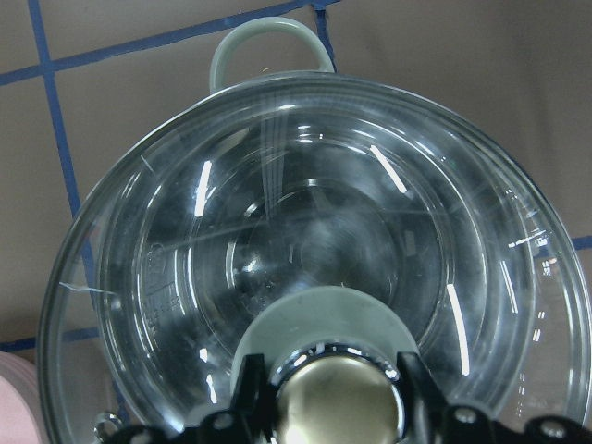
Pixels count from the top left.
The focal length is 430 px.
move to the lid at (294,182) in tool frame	Left by 1.5 cm / up by 7.3 cm / forward by 11.6 cm
